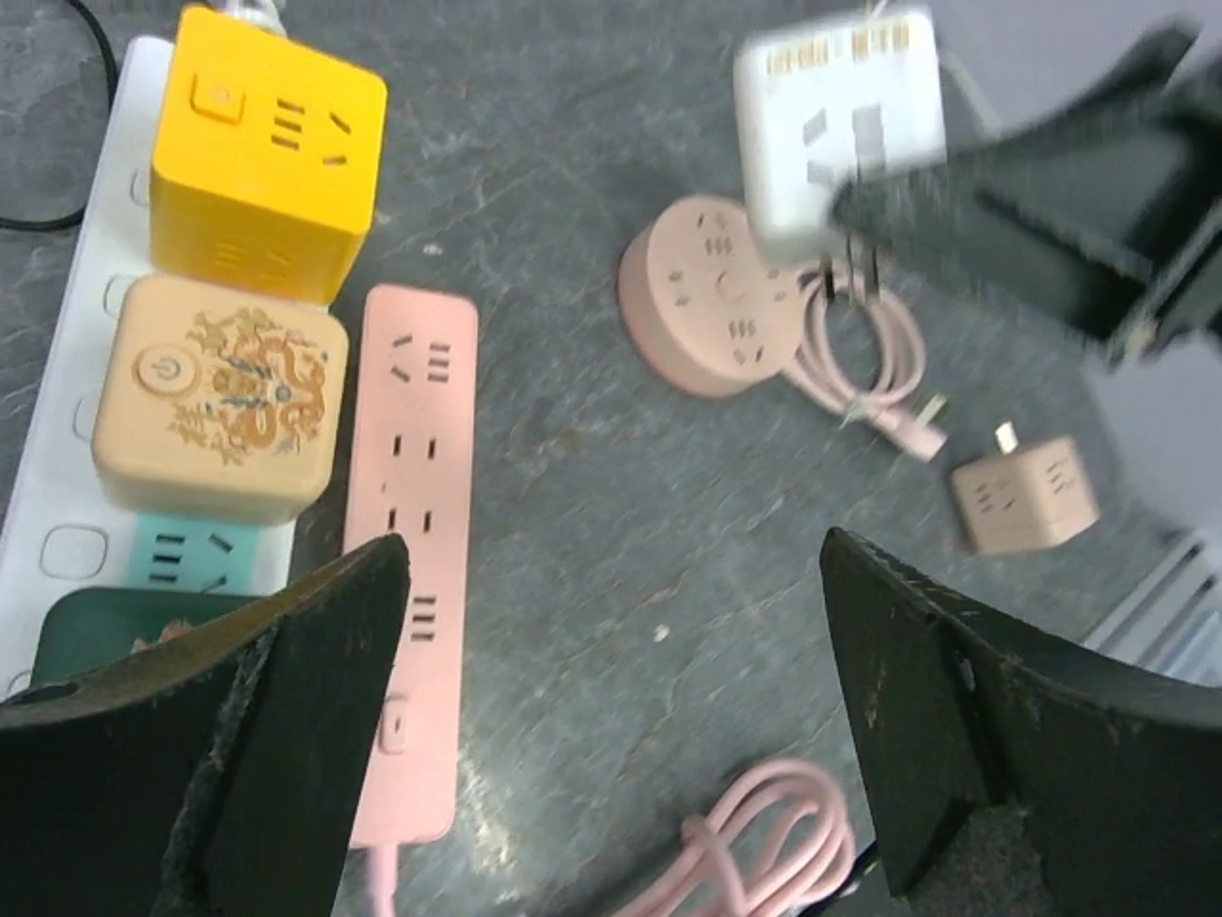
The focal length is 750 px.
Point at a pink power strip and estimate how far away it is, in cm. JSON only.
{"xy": [413, 438], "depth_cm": 28.1}
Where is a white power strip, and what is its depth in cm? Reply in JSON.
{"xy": [65, 543], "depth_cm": 22.0}
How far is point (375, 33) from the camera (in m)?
0.345
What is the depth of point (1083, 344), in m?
0.201
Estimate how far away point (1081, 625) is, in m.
0.520
